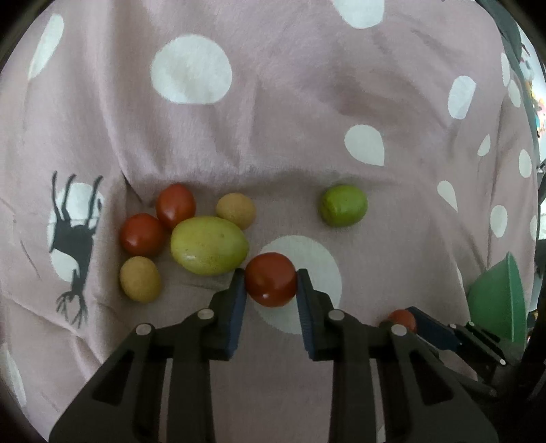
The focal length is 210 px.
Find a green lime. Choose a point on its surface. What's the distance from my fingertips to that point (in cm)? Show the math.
Where the fingertips would meet: pixel (272, 278), depth: about 13.1 cm
Green lime: pixel (344, 205), depth: about 15.0 cm
Forward = object depth - fingertip depth = 15.0 - 13.1 = 1.9 cm
Right of the fingertips: about 5.3 cm
Down from the fingertips: about -4.8 cm
Distance = sqrt(forward^2 + right^2 + down^2) = sqrt(1.9^2 + 5.3^2 + (-4.8)^2) = 7.4 cm
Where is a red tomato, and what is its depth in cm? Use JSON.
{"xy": [270, 286], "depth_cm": 10.7}
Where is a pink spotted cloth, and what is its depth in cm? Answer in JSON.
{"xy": [290, 119], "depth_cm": 16.4}
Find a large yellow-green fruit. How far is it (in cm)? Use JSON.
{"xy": [209, 245], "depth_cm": 10.7}
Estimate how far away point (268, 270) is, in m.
0.11
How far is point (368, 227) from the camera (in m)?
0.17
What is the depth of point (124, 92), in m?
0.09
